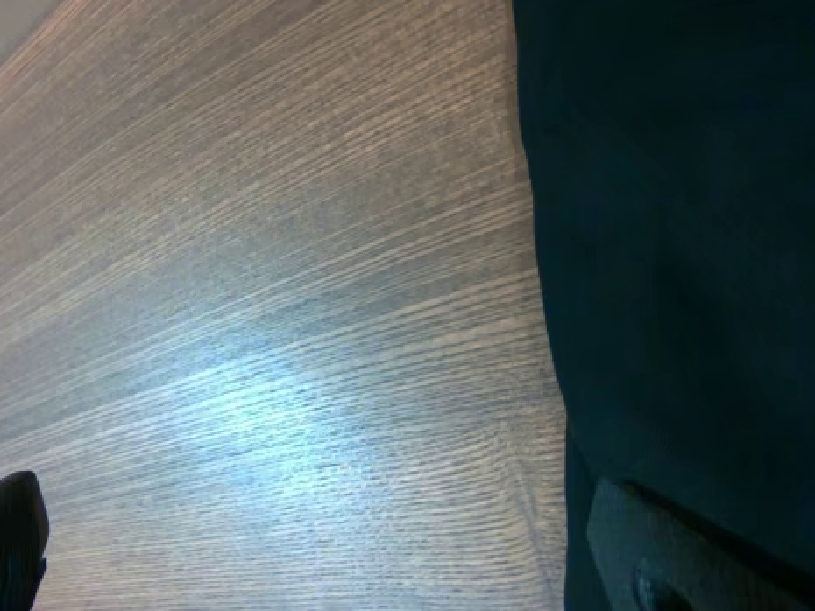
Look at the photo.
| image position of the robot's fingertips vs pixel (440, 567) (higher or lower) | higher |
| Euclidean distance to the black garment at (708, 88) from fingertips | 14.3 cm |
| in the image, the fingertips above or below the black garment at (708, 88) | below |
